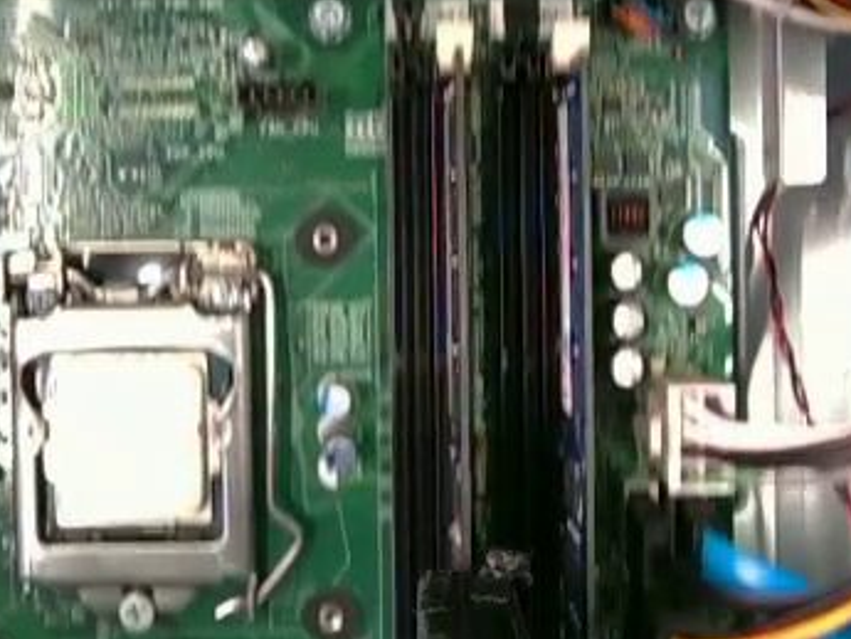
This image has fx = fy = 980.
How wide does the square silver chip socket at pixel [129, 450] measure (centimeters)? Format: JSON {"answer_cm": 4.5}
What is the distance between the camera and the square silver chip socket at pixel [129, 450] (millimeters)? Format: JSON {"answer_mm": 188}
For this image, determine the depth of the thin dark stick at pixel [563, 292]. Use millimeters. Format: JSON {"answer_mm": 176}
